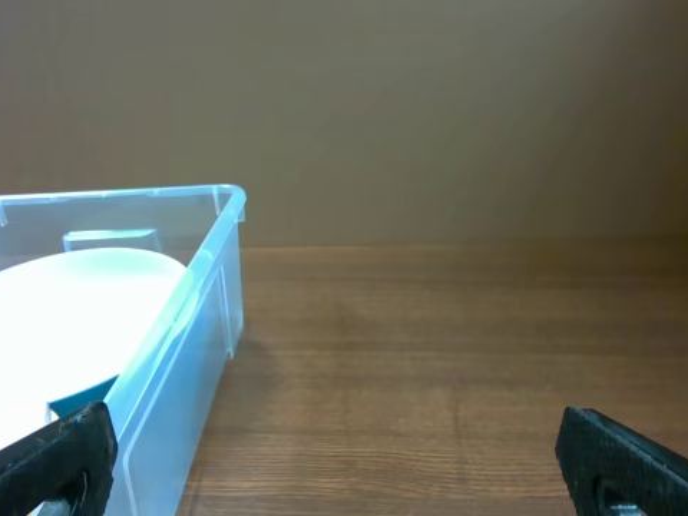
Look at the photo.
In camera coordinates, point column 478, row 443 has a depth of 32.3 centimetres.
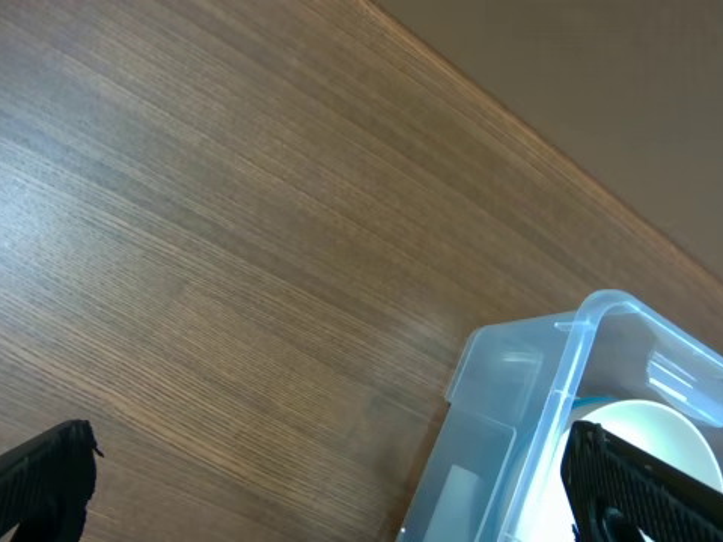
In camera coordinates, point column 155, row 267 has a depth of 32.9 centimetres.
